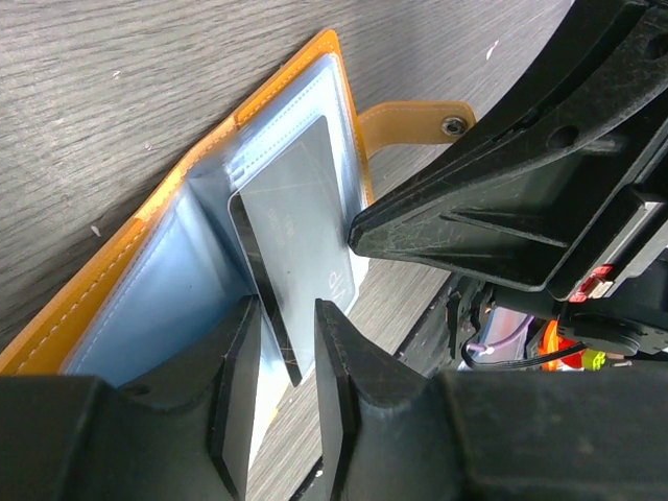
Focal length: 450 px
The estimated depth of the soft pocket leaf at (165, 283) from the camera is 11.7 centimetres.
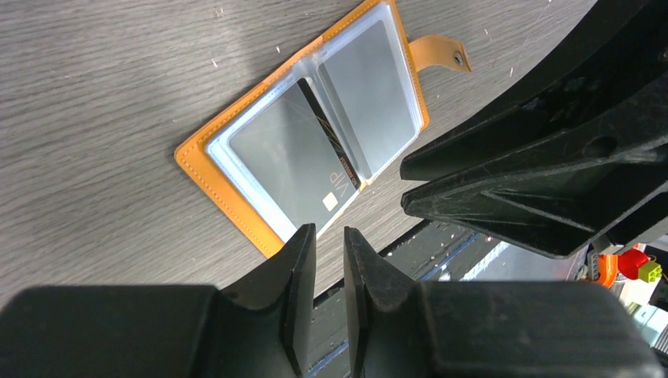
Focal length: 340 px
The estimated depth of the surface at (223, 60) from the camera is 16.1 centimetres.
